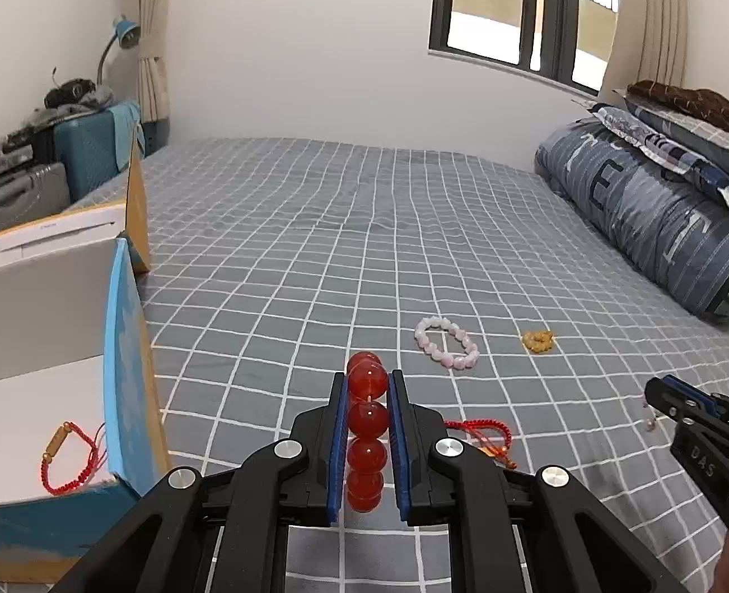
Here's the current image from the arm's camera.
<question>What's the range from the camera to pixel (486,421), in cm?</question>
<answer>26.0 centimeters.</answer>
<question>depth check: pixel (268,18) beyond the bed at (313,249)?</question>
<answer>Yes.</answer>
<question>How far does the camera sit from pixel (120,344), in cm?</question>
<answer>15.8 centimeters.</answer>
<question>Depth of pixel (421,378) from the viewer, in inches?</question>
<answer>12.2 inches.</answer>
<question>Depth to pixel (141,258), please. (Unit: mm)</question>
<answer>360 millimeters.</answer>
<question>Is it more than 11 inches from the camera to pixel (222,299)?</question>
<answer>Yes.</answer>
